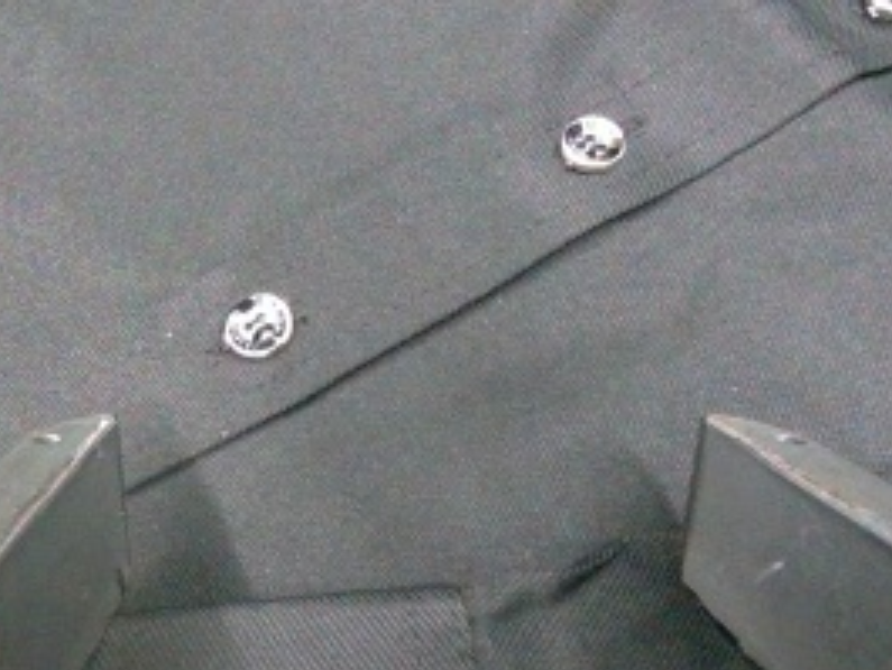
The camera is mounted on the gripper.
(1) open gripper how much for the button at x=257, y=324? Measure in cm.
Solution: 1.1 centimeters
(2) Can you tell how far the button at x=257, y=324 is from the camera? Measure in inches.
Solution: 4.6 inches
